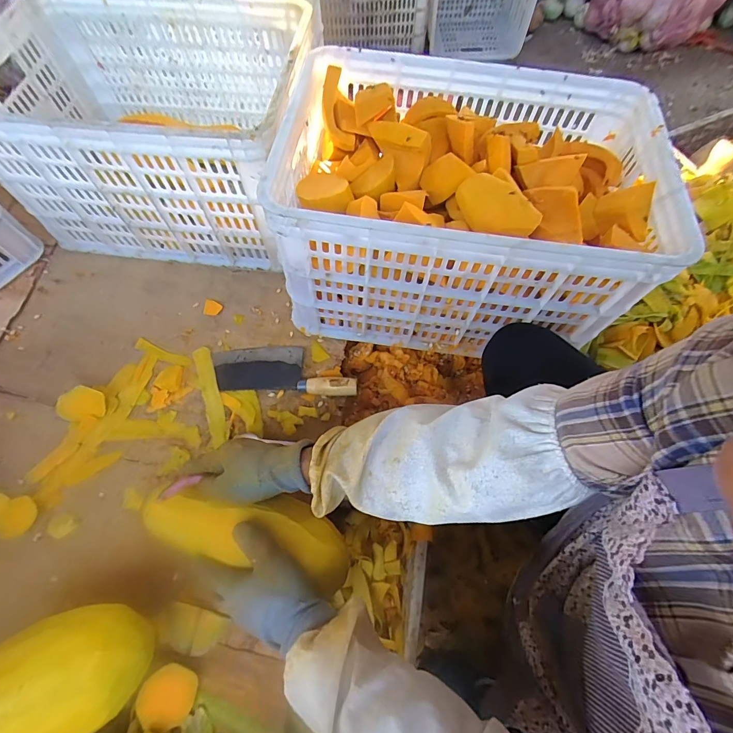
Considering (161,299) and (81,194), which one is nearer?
(81,194)

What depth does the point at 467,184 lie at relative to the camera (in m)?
0.536

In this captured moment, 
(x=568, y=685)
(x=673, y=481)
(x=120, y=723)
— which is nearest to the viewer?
(x=673, y=481)

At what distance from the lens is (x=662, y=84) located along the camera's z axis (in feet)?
4.752

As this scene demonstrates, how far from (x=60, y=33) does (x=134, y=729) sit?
1.153 meters

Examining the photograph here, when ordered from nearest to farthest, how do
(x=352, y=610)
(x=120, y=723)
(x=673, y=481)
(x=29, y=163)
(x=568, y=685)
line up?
(x=673, y=481), (x=352, y=610), (x=568, y=685), (x=120, y=723), (x=29, y=163)

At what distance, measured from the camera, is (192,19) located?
0.691 meters

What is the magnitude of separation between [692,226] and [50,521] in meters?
0.963

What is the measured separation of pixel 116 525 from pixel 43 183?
58.0 centimetres

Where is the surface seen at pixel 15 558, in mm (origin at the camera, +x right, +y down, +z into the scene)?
(-516, 282, 563)

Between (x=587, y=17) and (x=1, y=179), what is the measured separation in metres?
2.114

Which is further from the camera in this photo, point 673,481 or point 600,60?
point 600,60

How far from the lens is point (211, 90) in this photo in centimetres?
81.7

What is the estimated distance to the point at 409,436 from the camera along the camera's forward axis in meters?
0.391

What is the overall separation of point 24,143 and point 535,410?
795mm

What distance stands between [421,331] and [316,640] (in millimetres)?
479

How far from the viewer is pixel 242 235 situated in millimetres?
698

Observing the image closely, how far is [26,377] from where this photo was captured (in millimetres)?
700

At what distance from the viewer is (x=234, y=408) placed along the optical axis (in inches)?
25.84

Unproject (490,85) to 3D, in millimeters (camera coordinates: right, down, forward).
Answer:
(198, -450, 612)

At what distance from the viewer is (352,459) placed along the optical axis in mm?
421

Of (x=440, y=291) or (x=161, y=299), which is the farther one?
(x=161, y=299)

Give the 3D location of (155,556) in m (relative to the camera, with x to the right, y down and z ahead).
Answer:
(-0.308, 0.277, 0.560)
